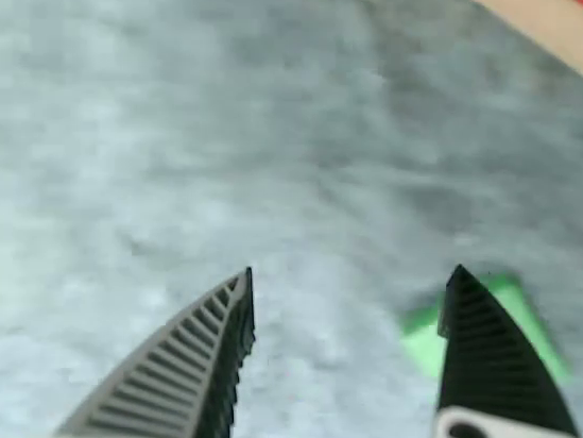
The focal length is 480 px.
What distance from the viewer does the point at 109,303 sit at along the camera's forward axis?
0.171 meters

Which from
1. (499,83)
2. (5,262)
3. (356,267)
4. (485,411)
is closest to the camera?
(485,411)

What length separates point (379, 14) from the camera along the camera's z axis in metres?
0.121

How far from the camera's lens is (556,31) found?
0.352 ft

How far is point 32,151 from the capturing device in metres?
0.154

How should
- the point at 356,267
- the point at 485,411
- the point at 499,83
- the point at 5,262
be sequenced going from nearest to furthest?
the point at 485,411 < the point at 499,83 < the point at 356,267 < the point at 5,262

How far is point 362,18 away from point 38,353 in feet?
0.546

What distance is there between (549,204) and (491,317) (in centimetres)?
4.6

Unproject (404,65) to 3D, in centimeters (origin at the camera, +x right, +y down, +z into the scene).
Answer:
(2.9, -4.0, 12.4)

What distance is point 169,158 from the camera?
146 mm

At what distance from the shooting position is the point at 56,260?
168 millimetres

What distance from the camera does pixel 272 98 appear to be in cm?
13.4

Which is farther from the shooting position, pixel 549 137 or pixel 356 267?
pixel 356 267

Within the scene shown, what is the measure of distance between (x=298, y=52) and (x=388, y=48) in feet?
0.076

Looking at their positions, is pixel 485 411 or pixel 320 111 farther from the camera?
pixel 320 111

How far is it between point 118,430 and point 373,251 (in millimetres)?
88

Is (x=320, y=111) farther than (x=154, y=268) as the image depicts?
No

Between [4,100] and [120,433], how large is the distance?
0.386ft

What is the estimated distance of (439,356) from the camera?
0.499ft

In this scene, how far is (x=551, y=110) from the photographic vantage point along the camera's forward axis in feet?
0.400

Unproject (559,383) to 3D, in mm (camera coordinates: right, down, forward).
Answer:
(83, 51, 148)

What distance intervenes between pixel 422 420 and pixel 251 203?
0.094m

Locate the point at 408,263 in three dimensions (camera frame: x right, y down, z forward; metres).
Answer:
(0.035, 0.013, 0.144)
